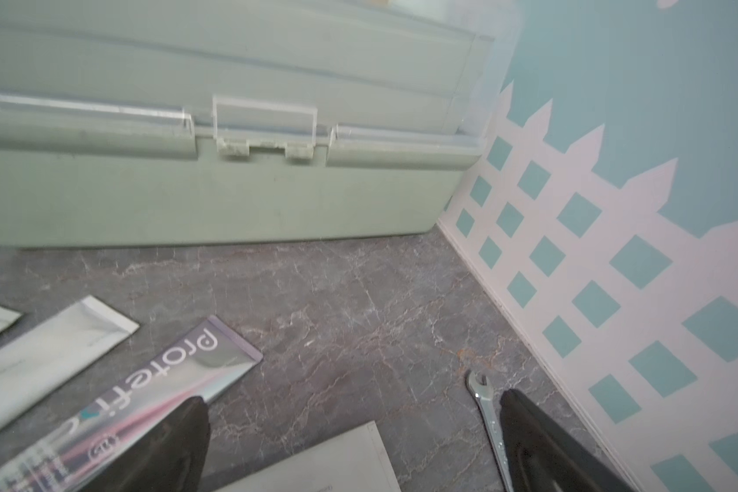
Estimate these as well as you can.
The side of the gripper that the white tube at 12,388 is on is the left.
The silver-purple tube at 210,359 lies to the gripper's left.
Only counting the approach direction, the small metal wrench at 481,388 is forward of the fingertip plane by 10.5 cm.
In the gripper's forward direction, the gap from the tips to the white tube at 12,388 measures 4.8 cm.
Only counting the approach direction, the silver-purple tube at 210,359 is forward of the fingertip plane by 8.4 cm.
